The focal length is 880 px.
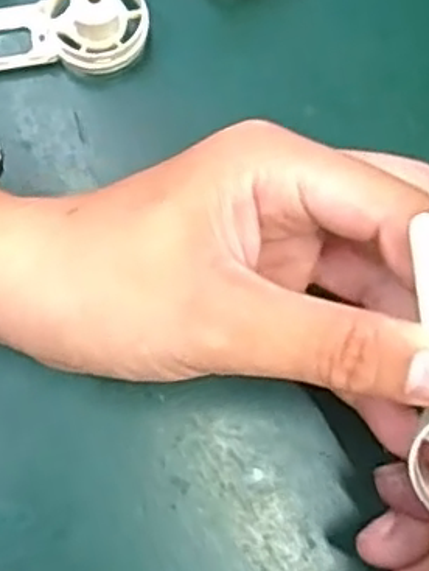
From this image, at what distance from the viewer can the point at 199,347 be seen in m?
0.229

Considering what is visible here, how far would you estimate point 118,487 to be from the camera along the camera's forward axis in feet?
1.015

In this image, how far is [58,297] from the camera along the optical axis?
23.9 cm

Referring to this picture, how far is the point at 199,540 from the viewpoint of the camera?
306 millimetres

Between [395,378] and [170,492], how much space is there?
0.107m

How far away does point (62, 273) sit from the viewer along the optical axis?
0.781ft

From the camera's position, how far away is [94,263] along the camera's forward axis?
23.6 centimetres

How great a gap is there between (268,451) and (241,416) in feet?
0.048

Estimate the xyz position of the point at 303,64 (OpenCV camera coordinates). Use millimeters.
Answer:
(36, -88, 350)

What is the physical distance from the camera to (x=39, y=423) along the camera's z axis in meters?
0.312

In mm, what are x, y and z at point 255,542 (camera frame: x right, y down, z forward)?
(13, 84, 308)

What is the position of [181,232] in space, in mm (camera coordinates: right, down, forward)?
(-9, -14, 237)

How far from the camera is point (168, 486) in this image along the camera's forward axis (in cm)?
31.0

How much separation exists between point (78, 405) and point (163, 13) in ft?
0.520

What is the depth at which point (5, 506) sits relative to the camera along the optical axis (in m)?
0.305

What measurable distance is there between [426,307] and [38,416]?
145 mm
